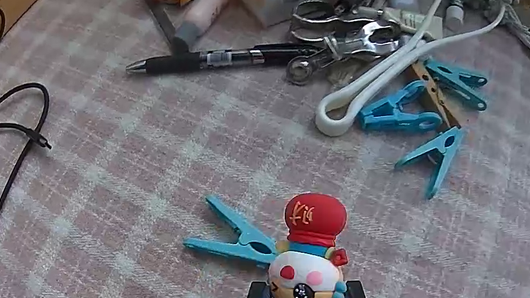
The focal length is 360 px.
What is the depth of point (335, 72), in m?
0.25
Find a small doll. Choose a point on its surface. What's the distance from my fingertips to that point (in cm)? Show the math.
Where the fingertips would meet: pixel (307, 291), depth ≈ 13.1 cm
Small doll: pixel (307, 288), depth ≈ 11.4 cm
Ahead = object depth − fingertip depth = 11.4 − 13.1 = -1.7 cm
Right of the fingertips ≈ 0.0 cm
Down from the fingertips ≈ -0.6 cm
Total distance = √(ahead² + right² + down²) = √((-1.7)² + 0.0² + (-0.6)²) = 1.8 cm
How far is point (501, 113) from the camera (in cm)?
26.7
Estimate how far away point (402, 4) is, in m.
0.28
